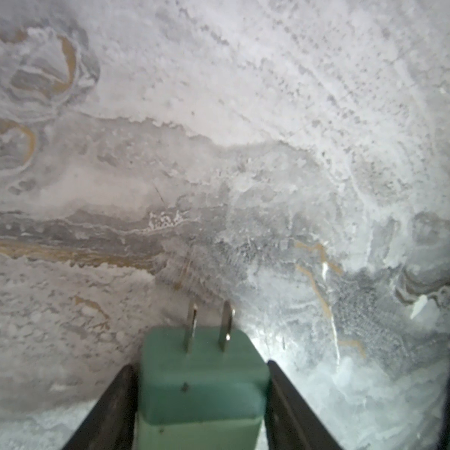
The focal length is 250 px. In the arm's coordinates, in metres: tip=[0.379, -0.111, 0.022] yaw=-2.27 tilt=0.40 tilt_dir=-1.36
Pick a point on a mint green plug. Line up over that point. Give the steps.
Mint green plug: pixel (198, 389)
Going straight down, the gripper lands at: (200, 371)
Error right in the image ≈ -0.006 m
Error up in the image ≈ 0.010 m, after correcting for the viewing angle (in raw pixels, the point is below the landing spot)
Image right, in the arm's axes = (cos(yaw), sin(yaw)) = (cos(-2.27), sin(-2.27)) = (-0.644, -0.765)
Image up, in the arm's axes = (-sin(yaw), cos(yaw)) = (0.765, -0.644)
Move = error right × image right + error up × image up = -0.006 × (-0.644, -0.765) + 0.010 × (0.765, -0.644) = (0.012, -0.002) m
Target = tip + move = (0.379, -0.111) + (0.012, -0.002) = (0.391, -0.113) m
Length of the move = √(0.012² + (-0.002)²) = 0.012 m
Already lined up (within 0.02 m)? 0.012 < 0.02, so yes
